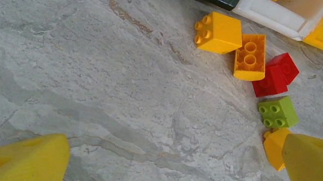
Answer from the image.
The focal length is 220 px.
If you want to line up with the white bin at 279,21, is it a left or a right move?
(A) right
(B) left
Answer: (A)
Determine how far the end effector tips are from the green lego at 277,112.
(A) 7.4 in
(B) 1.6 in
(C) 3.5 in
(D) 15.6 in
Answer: (A)
